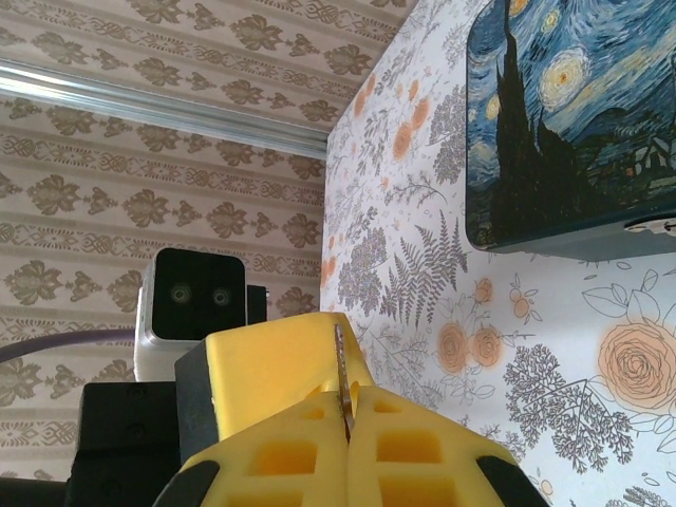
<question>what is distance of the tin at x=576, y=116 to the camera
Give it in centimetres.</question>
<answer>15.1cm or so.</answer>
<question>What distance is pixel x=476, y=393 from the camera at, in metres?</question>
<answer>Estimated at 0.294m.</answer>
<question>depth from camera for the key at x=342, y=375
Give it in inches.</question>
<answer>Roughly 3.6in.</answer>
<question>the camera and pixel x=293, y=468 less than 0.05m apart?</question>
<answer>no</answer>
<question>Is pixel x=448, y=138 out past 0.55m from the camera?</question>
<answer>no</answer>
